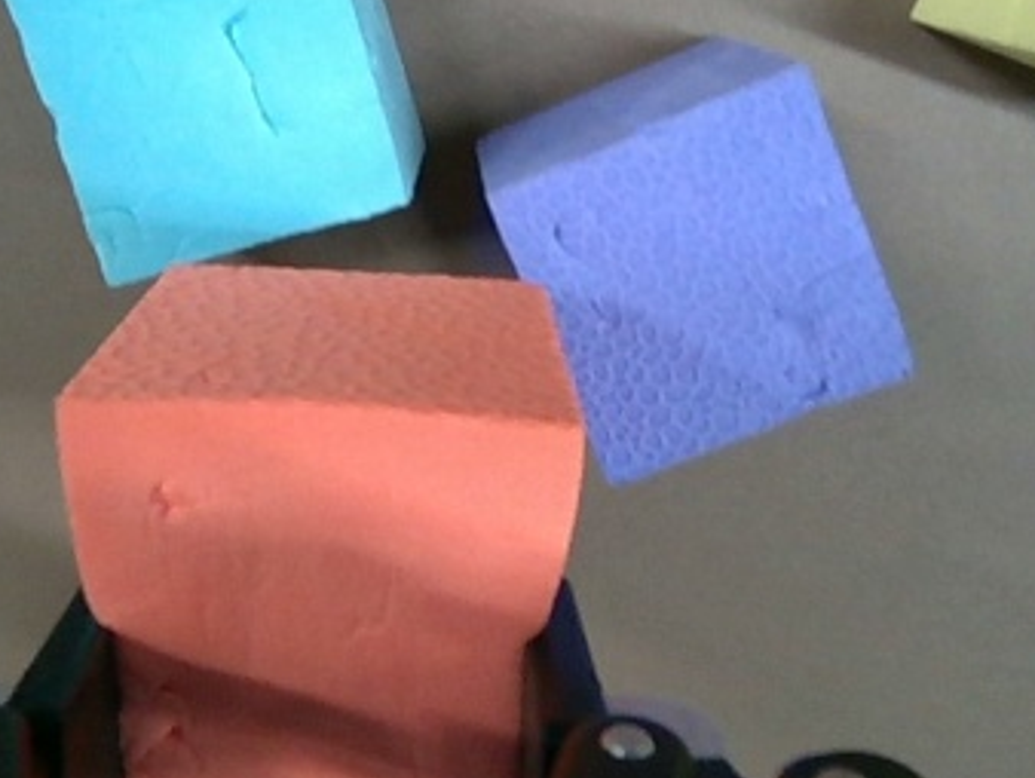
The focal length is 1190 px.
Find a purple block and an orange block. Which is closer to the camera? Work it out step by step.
Purple block: pixel (681, 209), depth ≈ 20.5 cm
Orange block: pixel (319, 464), depth ≈ 12.8 cm
Compare the depths: 12.8 < 20.5
Closer: orange block
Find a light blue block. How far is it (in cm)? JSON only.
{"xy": [218, 75], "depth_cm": 20.1}
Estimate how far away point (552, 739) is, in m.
0.123
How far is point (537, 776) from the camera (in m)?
0.128
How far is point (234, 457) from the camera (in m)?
0.128
